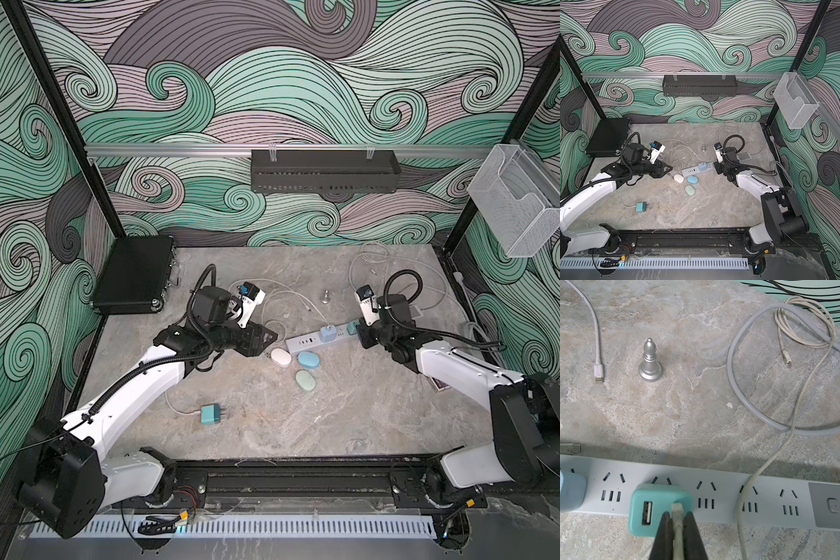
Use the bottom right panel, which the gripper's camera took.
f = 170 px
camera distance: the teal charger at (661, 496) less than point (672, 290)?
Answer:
Yes
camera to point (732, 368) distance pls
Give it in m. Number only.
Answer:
0.268
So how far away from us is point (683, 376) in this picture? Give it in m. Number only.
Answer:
0.242
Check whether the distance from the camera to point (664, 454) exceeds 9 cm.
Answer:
Yes
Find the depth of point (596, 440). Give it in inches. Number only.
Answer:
7.0
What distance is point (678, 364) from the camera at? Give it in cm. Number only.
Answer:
24.7
